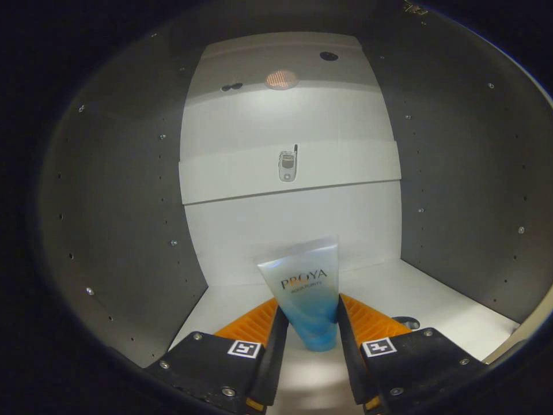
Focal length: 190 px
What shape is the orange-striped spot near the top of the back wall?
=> Roughly round, like an oval
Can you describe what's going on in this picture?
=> A gripper with orange and black fingers is holding a cosmetic tube inside a box-like space. The back is made of white panels with a few small items or pictures on it, and the side walls are dark grey with small holes and screws.
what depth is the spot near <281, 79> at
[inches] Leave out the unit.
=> 10.0
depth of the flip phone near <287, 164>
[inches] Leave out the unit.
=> 10.5
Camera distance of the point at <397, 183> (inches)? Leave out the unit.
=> 10.4
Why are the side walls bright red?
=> They aren't red; they're dark grey.
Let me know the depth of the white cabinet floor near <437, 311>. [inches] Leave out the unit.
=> 4.8
